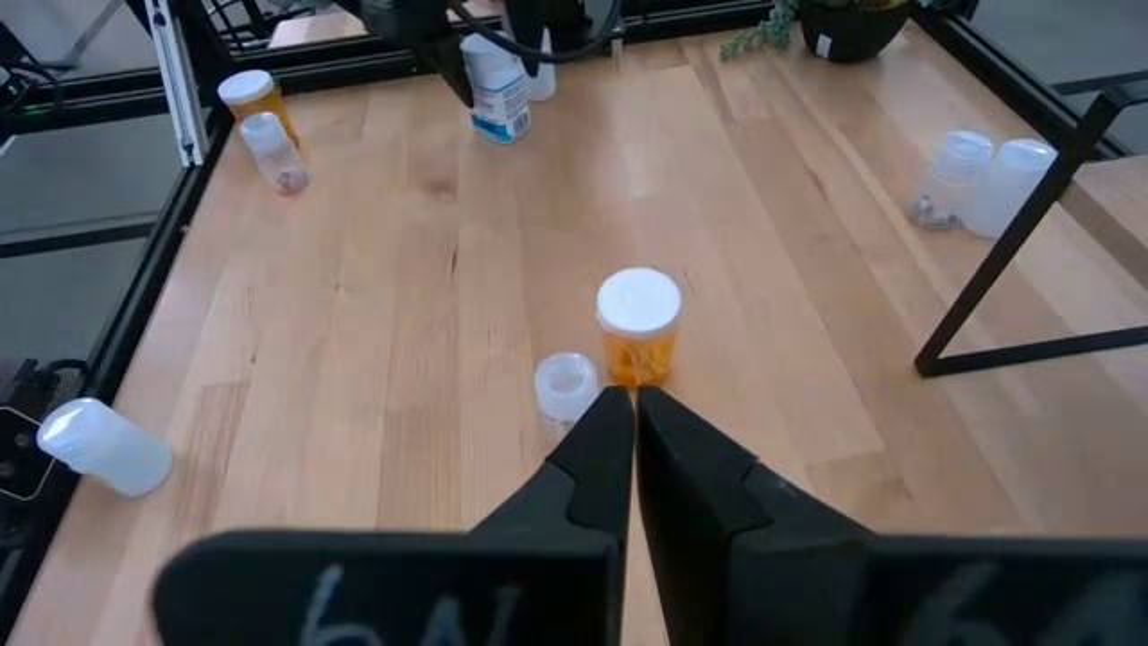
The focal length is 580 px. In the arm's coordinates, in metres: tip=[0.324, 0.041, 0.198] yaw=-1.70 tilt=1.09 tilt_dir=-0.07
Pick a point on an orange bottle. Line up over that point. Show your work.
Orange bottle: pixel (637, 323)
Where the gripper would land: below the picture
Error right in the picture ≈ 0.008 m
Error up in the picture ≈ 0.140 m
Picture right, in the arm's axes = (cos(yaw), sin(yaw)) = (cos(-1.70), sin(-1.70)) = (-0.129, -0.992)
Picture up, in the arm's axes = (-sin(yaw), cos(yaw)) = (0.992, -0.129)
Move = error right × picture right + error up × picture up = 0.008 × (-0.129, -0.992) + 0.140 × (0.992, -0.129) = (0.138, -0.026) m
Target = tip + move = (0.324, 0.041) + (0.138, -0.026) = (0.462, 0.015) m
Length of the move = √(0.138² + (-0.026)²) = 0.140 m
Already lined up (within 0.02 m)? 0.140 ≥ 0.02, so no
